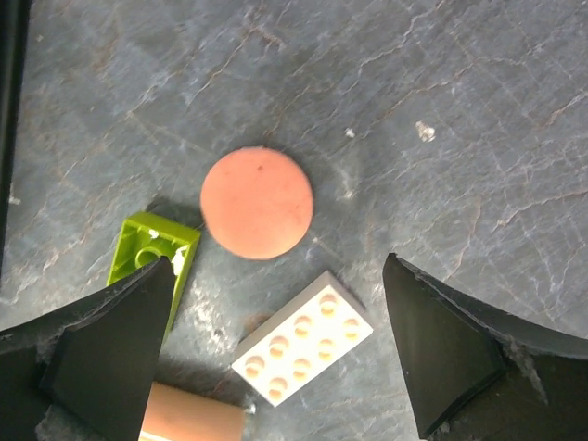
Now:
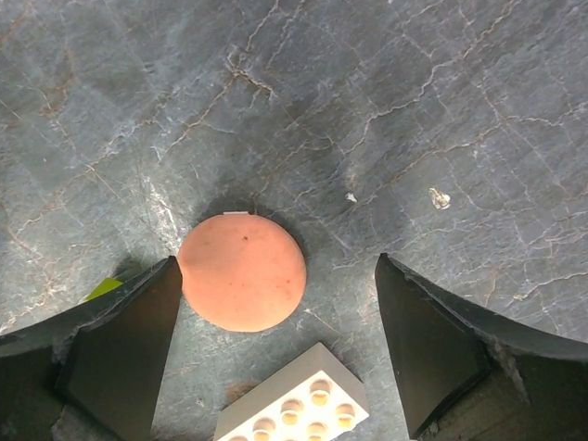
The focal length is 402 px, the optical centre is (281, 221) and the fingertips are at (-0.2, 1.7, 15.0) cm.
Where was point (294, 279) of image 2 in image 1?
[303, 205]
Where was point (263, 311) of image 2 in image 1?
[276, 237]
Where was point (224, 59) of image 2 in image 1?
[242, 18]
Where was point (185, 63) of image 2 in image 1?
[210, 22]
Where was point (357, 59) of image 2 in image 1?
[350, 14]
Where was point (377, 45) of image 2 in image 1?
[365, 2]
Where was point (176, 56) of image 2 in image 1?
[203, 17]
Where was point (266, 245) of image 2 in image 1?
[278, 176]
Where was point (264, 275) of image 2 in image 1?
[277, 201]
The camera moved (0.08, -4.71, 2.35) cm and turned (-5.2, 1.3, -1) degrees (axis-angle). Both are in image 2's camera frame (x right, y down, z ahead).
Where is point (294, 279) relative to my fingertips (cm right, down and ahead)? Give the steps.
In image 1: (303, 205)
Lens distortion: small
Corrected for the turn = (303, 205) rotated by (5.2, -1.3, 1) degrees = (295, 169)
Shift in y = 169 - 279 = -110 px
Pixels from centre = 169 - 221 = -52 px
Depth = (focal length * move down - pixels from centre * move ahead) / shift = (402 * (-4.71) - (-52) * 2.35) / (-110) = (-1893.42 - (-122.2)) / (-110) = -1771.22 / (-110) = 16.1 cm
Right of the camera = (x - centre x) * depth / focal length = (294 - 281) * 16.1 / 402 = 0.5 cm
Down from the camera = (y - centre y) * depth / focal length = (279 - 221) * 16.1 / 402 = 2.3 cm
Offset = (right, down, depth) - fingertips = (0.5, 2.3, 16.1) - (-0.2, 1.7, 15.0) = (0.7, 0.6, 1.1) cm
Between the fingers? maybe
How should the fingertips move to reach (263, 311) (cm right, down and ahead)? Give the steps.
In image 1: (276, 237)
Lens distortion: small
Corrected for the turn = (276, 237) rotated by (5.2, -1.3, 1) degrees = (267, 200)
Shift in y = 200 - 311 = -111 px
Pixels from centre = 200 - 221 = -21 px
Depth = (focal length * move down - pixels from centre * move ahead) / shift = (402 * (-4.71) - (-21) * 2.35) / (-111) = (-1893.42 - (-49.35)) / (-111) = -1844.07 / (-111) = 16.6 cm
Right of the camera = (x - centre x) * depth / focal length = (263 - 281) * 16.6 / 402 = -0.7 cm
Down from the camera = (y - centre y) * depth / focal length = (311 - 221) * 16.6 / 402 = 3.7 cm
Offset = (right, down, depth) - fingertips = (-0.7, 3.7, 16.6) - (-0.2, 1.7, 15.0) = (-0.5, 2.0, 1.6) cm
Between the fingers? no
